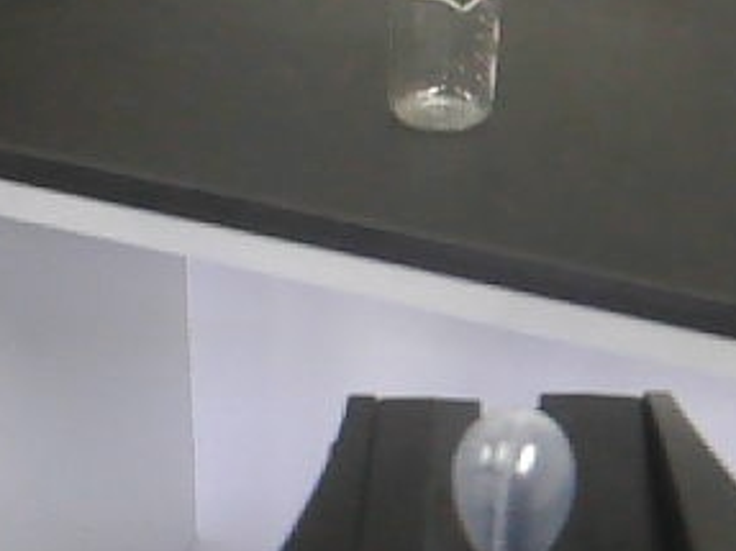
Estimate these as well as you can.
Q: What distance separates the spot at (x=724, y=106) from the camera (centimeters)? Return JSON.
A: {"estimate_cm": 85.3}
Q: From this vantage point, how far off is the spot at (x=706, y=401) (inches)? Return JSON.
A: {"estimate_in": 44.4}
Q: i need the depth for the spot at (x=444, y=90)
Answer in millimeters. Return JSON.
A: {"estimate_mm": 787}
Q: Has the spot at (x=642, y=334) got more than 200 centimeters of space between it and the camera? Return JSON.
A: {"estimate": false}
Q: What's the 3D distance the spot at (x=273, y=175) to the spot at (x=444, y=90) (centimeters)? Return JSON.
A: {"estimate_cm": 12.2}
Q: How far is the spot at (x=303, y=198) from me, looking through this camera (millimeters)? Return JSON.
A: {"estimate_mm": 734}
